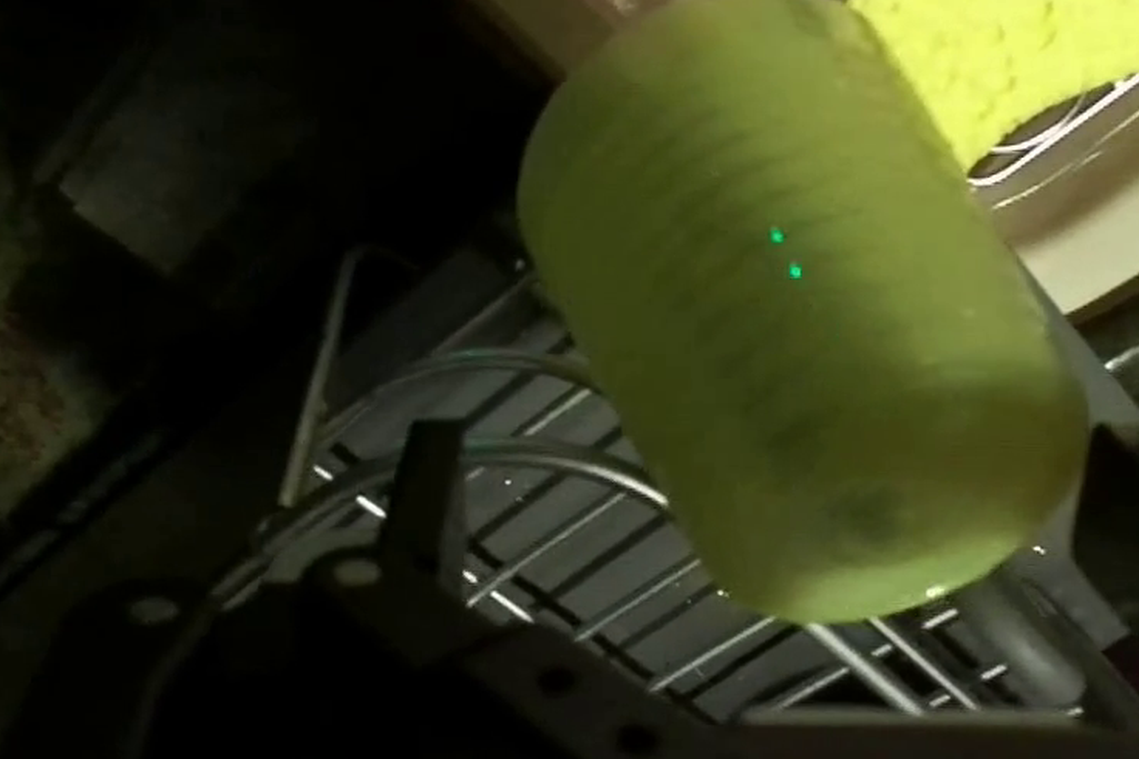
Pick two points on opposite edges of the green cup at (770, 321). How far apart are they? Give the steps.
Real size ≈ 6.2 cm
Endpoints: (618, 413), (975, 199)
Size in the image = √((975 − 618)² + (413 − 199)²) = 416 px
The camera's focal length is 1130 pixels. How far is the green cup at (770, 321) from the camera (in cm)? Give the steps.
Distance from the camera = focal length × real size ÷ size in the image = 1130 × 6.2 ÷ 416 = 16.8 cm
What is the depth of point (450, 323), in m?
0.261
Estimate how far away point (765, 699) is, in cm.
33.5
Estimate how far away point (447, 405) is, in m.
0.283
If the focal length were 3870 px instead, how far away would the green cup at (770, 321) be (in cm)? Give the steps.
Distance from the camera = focal length × real size ÷ size in the image = 3870 × 6.2 ÷ 416 = 57.7 cm
